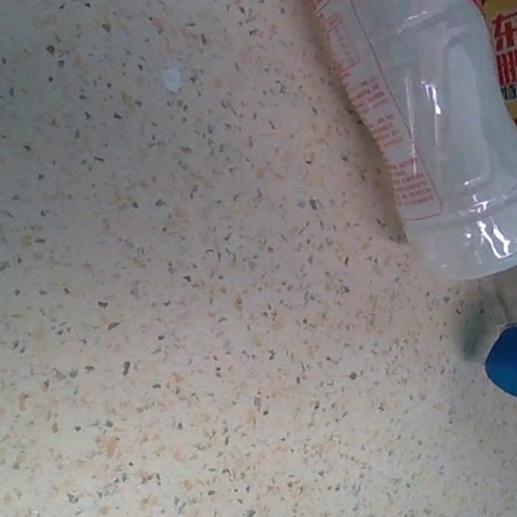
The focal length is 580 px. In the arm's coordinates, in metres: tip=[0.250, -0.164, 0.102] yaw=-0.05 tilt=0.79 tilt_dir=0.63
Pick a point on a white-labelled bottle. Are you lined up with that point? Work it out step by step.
White-labelled bottle: at (401, 16)
Spot straight below the gripper: (48, 393)
Gap right in the picture ≈ 0.098 m
Gap up in the picture ≈ 0.118 m
Picture right, in the arm's axes = (cos(yaw), sin(yaw)) = (cos(-0.05), sin(-0.05)) = (0.999, -0.050)
Picture up, in the arm's axes = (-sin(yaw), cos(yaw)) = (0.050, 0.999)
Move = gap right · picture right + gap up · picture up = 0.098 · (0.999, -0.050) + 0.118 · (0.050, 0.999) = (0.104, 0.113) m
Goal = tip + move = (0.250, -0.164) + (0.104, 0.113) = (0.354, -0.051) m
Length of the move = √(0.104² + 0.113²) = 0.154 m
Lined up (within 0.02 m)? 0.154 ≥ 0.02, so no
